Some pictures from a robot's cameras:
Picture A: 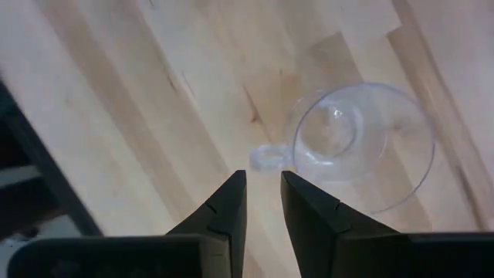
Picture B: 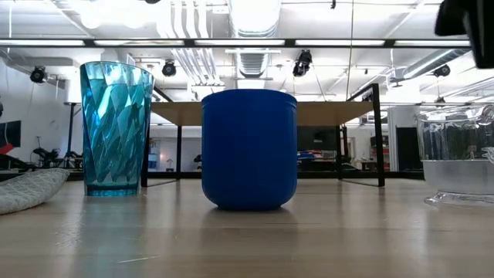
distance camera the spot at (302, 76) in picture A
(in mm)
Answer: 205
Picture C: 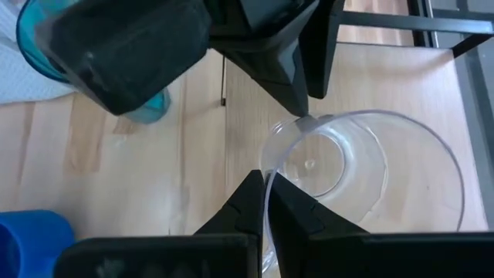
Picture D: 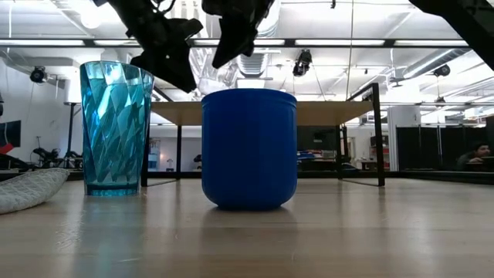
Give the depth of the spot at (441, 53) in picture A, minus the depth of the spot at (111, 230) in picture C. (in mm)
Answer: -99
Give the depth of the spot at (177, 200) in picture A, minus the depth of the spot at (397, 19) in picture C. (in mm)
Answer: 56
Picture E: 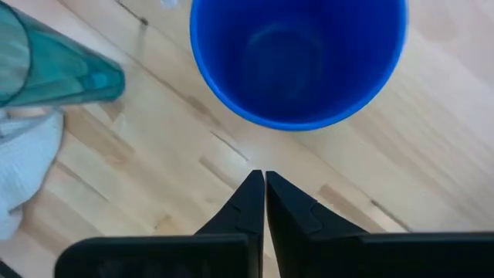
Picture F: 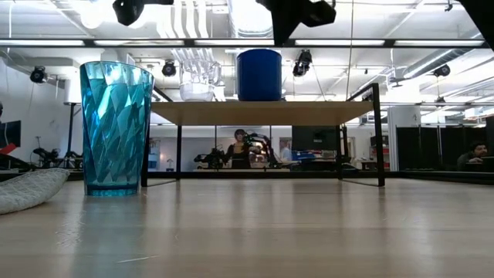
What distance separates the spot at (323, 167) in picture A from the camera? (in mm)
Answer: 218
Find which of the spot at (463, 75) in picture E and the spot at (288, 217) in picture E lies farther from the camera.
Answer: spot at (463, 75) in picture E
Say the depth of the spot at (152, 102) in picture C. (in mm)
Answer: 280
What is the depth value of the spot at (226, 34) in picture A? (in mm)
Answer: 203
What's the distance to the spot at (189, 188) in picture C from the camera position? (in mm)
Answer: 313
